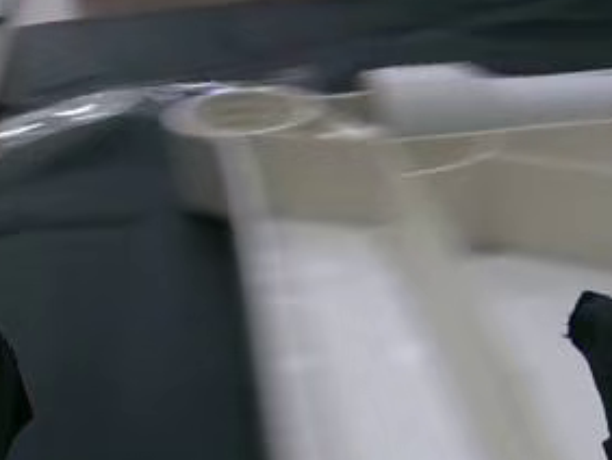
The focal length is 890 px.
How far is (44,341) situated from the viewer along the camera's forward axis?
10.75 inches

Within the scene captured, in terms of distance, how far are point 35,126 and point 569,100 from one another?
252 mm

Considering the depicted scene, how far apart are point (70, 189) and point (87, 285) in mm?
83

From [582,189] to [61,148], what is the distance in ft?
0.777

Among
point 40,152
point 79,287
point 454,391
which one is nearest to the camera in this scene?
point 454,391

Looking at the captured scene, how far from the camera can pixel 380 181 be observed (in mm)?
329

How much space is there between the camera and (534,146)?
32.5 centimetres

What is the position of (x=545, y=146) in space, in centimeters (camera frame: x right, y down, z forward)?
(8.4, -2.9, 32.5)

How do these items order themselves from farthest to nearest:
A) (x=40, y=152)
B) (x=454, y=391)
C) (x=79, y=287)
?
(x=40, y=152) → (x=79, y=287) → (x=454, y=391)

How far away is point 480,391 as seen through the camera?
0.242 m

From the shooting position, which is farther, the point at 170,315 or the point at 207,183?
the point at 207,183

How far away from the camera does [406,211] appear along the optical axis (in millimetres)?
311

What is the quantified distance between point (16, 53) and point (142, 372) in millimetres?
394

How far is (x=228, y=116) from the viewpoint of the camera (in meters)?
0.362

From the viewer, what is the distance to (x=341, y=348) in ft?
0.855

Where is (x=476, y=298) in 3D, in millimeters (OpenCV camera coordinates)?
(53, 22, 286)

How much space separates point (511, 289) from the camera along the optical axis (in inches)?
11.42

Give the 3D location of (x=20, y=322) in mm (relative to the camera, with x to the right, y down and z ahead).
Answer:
(-92, 30, 284)

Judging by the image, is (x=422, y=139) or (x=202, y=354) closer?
(x=202, y=354)

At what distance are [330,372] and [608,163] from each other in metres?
0.136

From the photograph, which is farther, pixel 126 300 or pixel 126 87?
pixel 126 87

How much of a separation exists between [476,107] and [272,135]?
2.98 inches

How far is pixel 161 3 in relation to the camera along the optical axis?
106.5 cm
